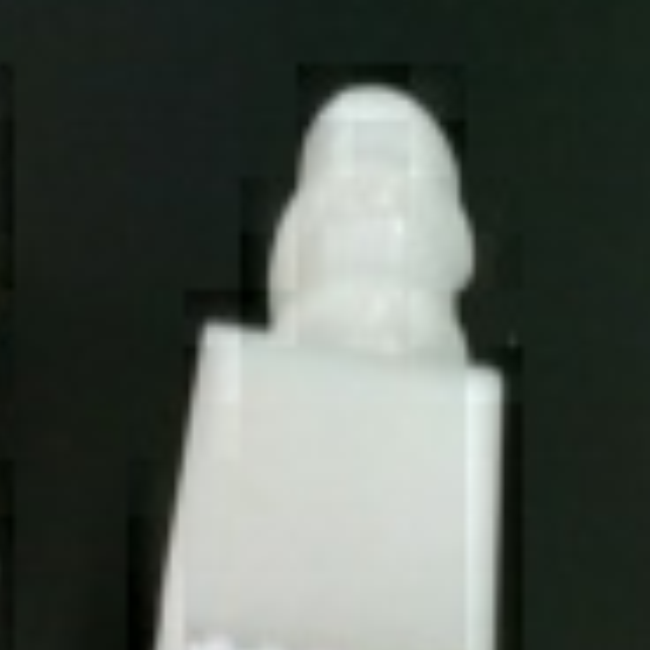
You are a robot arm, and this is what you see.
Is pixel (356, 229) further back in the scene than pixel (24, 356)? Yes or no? no
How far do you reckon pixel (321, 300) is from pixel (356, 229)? 0.7 centimetres
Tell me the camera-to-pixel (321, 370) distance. 10.8 centimetres
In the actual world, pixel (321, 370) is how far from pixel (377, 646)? 1.8 centimetres
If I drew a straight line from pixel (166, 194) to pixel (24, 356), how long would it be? 2.3 centimetres
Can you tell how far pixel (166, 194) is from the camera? 16.2 centimetres
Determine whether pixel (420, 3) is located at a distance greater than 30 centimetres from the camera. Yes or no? no
